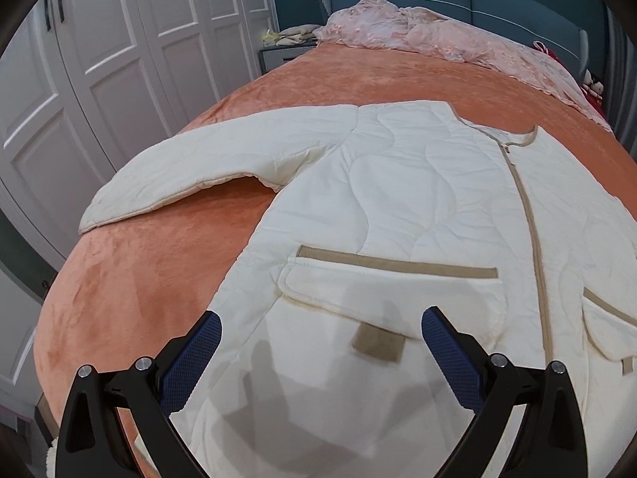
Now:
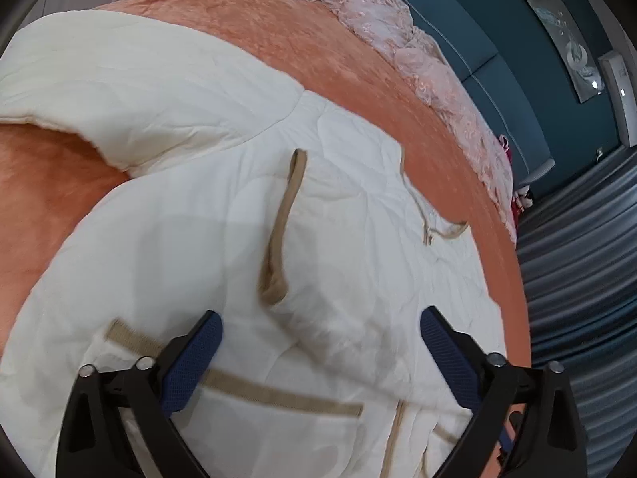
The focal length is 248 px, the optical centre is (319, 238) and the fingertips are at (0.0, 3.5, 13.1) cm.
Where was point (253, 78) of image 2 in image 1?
[321, 116]
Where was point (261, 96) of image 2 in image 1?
[333, 123]
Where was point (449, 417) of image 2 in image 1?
[594, 280]
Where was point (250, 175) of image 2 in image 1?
[352, 159]
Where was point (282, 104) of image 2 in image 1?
[348, 121]
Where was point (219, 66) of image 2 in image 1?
[296, 121]
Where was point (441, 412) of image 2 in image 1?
[583, 275]
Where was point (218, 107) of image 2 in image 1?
[312, 137]
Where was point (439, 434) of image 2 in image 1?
[591, 299]
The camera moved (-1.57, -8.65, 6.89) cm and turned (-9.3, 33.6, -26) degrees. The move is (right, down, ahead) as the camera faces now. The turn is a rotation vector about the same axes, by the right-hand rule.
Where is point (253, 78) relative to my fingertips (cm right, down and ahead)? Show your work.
In image 1: (321, 116)
Lens distortion: too large to triangulate
Estimated depth: about 18.1 cm
Right of the camera: about -6.0 cm
Down from the camera: about -14.3 cm
Offset = (right, down, depth) - fingertips = (-6.0, -14.3, 18.1) - (0.0, 3.5, 13.1) = (-6.0, -17.8, 5.0) cm
Between the fingers? no
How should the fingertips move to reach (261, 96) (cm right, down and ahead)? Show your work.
In image 1: (333, 123)
Lens distortion: too large to triangulate
Estimated depth: about 17.9 cm
Right of the camera: about -4.9 cm
Down from the camera: about -11.9 cm
Offset = (right, down, depth) - fingertips = (-4.9, -11.9, 17.9) - (0.0, 3.5, 13.1) = (-4.9, -15.4, 4.8) cm
Between the fingers? no
